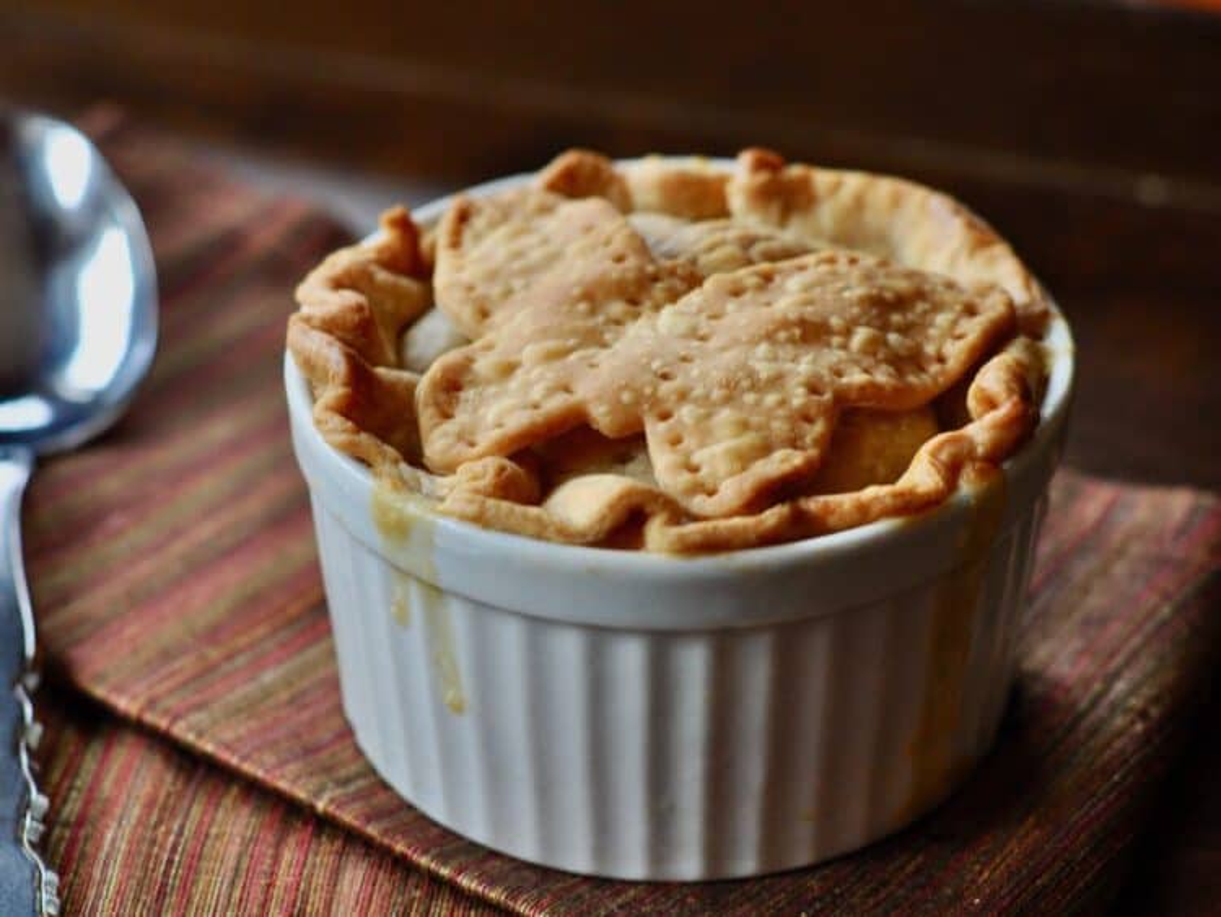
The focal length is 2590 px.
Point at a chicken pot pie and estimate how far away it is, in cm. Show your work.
Pixel: (679, 352)
Opposite edges: (295, 359), (1037, 346)
Size in the image = √((1037 − 295)² + (359 − 346)²) = 742 px
Real size ≈ 10.0 cm
Distance = focal length × real size / size in the image = 2590 × 10.0 / 742 = 34.9 cm
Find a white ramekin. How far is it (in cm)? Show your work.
Pixel: (676, 666)
Opposite edges: (344, 673), (1008, 666)
Size in the image = √((1008 − 344)² + (673 − 666)²) = 664 px
Real size ≈ 8.8 cm
Distance = focal length × real size / size in the image = 2590 × 8.8 / 664 = 34.3 cm
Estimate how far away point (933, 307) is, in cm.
35.8
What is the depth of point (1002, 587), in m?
0.350
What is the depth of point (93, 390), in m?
0.455
